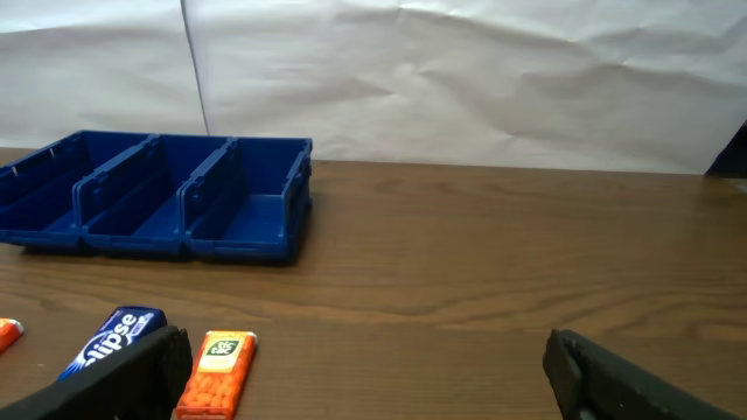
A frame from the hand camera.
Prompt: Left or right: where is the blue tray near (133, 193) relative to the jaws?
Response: Left.

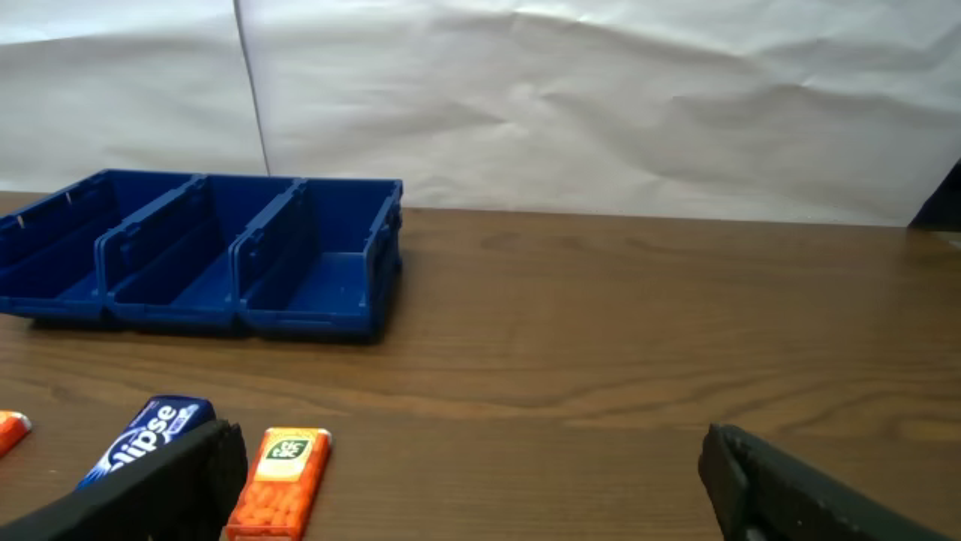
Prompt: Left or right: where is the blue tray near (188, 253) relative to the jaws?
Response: Left.

